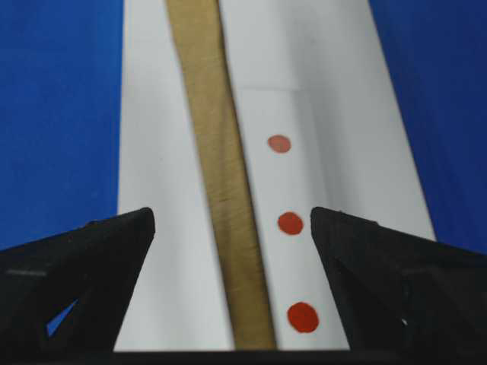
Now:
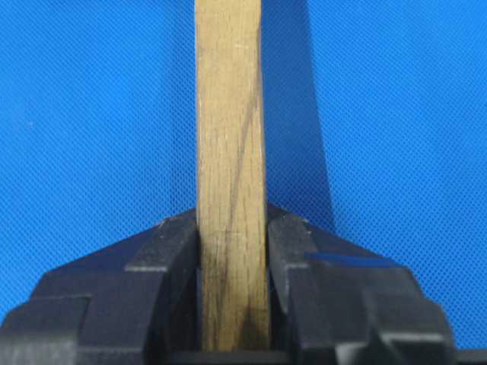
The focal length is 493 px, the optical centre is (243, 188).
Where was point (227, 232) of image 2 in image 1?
out of view
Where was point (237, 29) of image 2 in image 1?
out of view
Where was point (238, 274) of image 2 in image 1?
out of view
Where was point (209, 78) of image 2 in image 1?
out of view
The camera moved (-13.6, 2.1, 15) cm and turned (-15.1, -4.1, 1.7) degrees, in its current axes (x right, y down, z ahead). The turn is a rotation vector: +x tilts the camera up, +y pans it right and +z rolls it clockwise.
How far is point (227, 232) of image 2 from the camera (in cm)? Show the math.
In image 1: out of view, so can't triangulate
Depth by eye ~ 11.9 cm
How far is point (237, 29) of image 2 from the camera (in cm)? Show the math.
In image 1: out of view, so can't triangulate
Depth by eye ~ 12.2 cm
